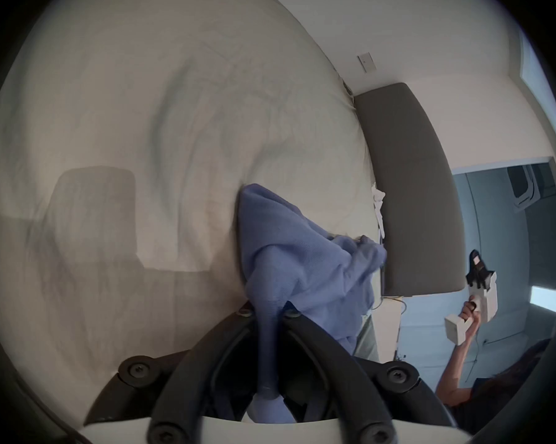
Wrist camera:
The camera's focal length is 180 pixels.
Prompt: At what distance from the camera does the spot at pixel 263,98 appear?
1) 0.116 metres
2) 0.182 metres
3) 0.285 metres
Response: 2)

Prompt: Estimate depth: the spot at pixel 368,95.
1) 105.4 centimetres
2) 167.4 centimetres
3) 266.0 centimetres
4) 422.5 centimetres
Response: 1)

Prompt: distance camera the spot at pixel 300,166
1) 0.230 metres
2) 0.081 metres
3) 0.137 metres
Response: 1)

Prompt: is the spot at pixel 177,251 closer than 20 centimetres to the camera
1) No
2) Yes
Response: 2)

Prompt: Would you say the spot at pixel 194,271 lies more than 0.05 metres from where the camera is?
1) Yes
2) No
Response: 1)

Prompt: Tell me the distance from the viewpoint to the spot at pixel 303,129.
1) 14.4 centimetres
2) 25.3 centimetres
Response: 2)

